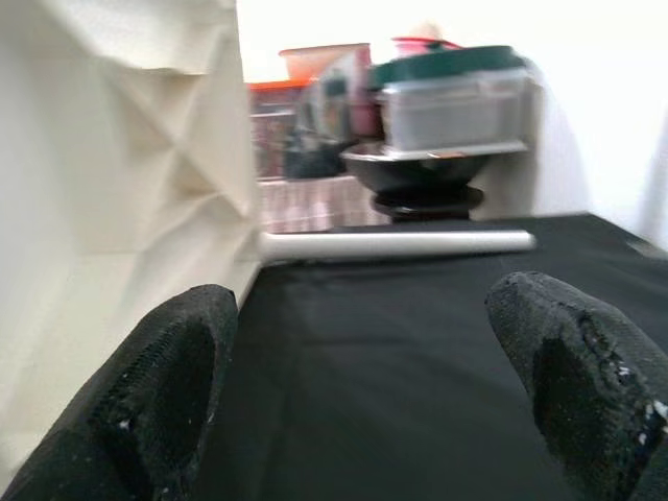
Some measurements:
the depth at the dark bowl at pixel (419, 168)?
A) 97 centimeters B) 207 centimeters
A)
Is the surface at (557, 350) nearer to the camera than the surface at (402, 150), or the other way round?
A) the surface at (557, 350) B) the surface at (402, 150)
A)
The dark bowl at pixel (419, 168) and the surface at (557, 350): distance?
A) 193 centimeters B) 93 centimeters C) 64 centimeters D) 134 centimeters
B)
